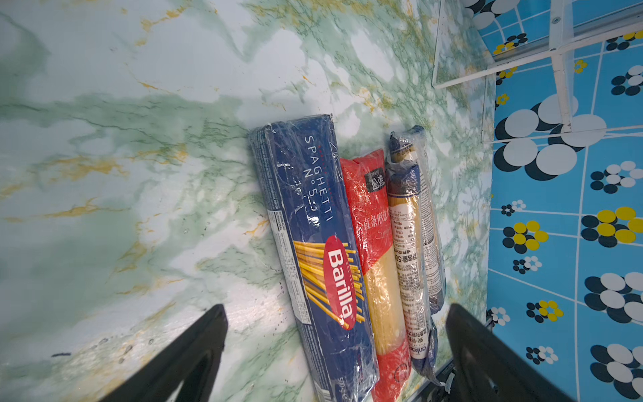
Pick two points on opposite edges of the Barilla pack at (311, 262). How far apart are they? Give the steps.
True span ≈ 7.5 cm
Endpoints: (282, 268), (359, 253)
Span in the image = √((359 − 282)² + (268 − 253)²) = 78 px
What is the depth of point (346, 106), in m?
0.257
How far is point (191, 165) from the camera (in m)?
0.158
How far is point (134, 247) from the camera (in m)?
0.139
